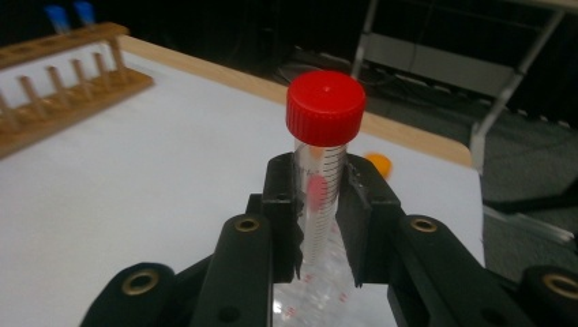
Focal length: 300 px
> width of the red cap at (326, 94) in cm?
1.8 centimeters
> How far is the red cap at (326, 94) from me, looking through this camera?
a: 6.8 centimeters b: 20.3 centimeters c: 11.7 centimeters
a
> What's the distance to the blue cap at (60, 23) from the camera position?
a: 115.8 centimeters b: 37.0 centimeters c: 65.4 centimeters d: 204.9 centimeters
b
